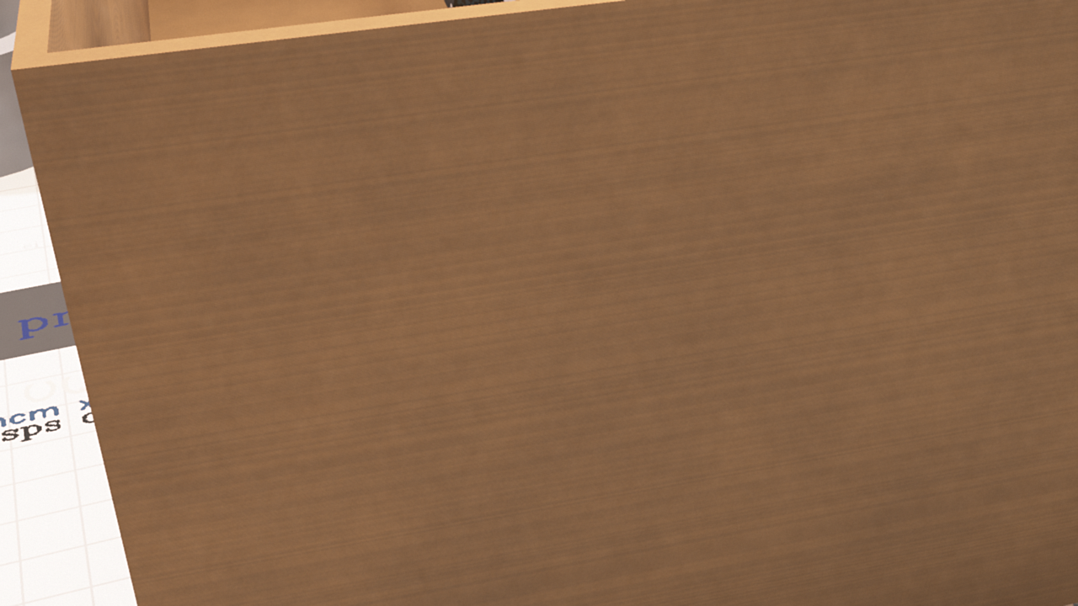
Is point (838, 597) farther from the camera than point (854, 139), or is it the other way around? point (838, 597)
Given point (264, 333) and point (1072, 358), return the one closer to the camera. point (264, 333)
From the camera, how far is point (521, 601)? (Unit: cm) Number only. 30.9
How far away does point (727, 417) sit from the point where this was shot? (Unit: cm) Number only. 29.6
